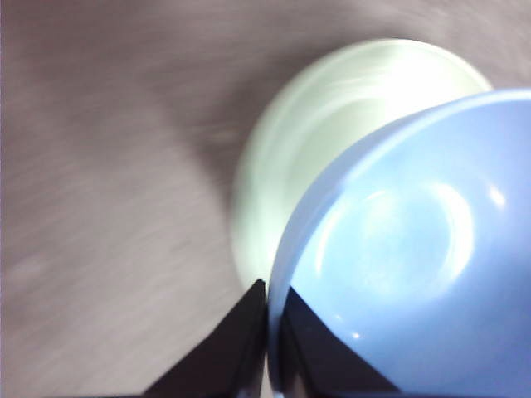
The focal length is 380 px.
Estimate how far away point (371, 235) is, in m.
0.17
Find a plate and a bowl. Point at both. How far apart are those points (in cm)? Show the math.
Plate: pixel (332, 124), depth ≈ 24.2 cm
Bowl: pixel (415, 258), depth ≈ 17.5 cm
Difference in the image plane ≈ 8.0 cm
Depth difference = 24.2 - 17.5 = 6.7 cm
Straight-line distance = √(difference in the image plane² + depth difference²) = √(8.0² + 6.7²) = 10.4 cm
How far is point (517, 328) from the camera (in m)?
0.16
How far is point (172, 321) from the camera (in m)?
0.23
